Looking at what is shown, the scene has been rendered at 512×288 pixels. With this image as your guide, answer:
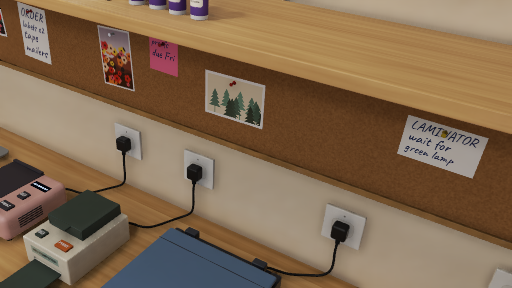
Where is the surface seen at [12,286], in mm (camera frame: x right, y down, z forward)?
(-472, 276, 877)

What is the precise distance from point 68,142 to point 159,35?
81.3 centimetres

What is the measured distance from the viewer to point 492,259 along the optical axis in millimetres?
794

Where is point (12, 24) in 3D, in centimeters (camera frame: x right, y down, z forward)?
(-63.7, -31.3, 118.4)

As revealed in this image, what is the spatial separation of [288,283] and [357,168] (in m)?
0.305

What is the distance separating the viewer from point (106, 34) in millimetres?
1025

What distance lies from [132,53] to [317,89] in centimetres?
44.5

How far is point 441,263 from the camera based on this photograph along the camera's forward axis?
2.785ft

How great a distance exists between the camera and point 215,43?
0.570 metres

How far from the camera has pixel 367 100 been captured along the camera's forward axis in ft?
2.548

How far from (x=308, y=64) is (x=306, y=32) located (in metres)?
0.125

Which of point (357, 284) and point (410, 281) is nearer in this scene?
point (410, 281)

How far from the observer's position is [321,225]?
95.6cm

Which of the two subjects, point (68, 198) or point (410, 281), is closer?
point (410, 281)

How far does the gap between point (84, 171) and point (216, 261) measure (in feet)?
1.821

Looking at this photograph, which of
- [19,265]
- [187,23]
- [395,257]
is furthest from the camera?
[19,265]

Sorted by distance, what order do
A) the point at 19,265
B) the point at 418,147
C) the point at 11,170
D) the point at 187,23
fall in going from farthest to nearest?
the point at 11,170 → the point at 19,265 → the point at 418,147 → the point at 187,23

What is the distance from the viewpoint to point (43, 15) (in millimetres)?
1107

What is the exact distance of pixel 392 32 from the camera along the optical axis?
65.6 centimetres

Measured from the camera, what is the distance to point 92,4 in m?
0.672

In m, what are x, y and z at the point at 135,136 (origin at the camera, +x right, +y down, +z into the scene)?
(-0.300, -0.019, 1.125)

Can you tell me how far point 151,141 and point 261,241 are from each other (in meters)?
0.363

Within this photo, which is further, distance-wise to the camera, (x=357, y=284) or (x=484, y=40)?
(x=357, y=284)
